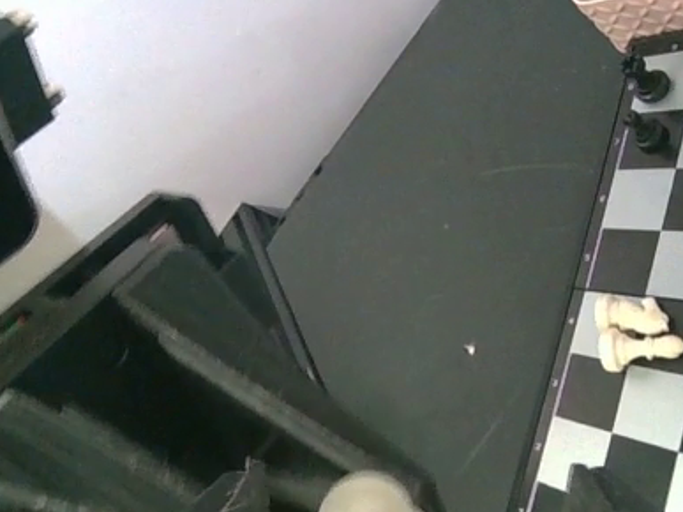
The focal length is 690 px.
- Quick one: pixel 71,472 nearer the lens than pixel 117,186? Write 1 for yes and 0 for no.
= 1
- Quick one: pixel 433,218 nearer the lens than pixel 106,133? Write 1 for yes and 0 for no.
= 1
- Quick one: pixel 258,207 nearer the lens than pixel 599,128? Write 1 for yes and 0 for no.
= 0
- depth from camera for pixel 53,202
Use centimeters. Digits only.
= 62.3
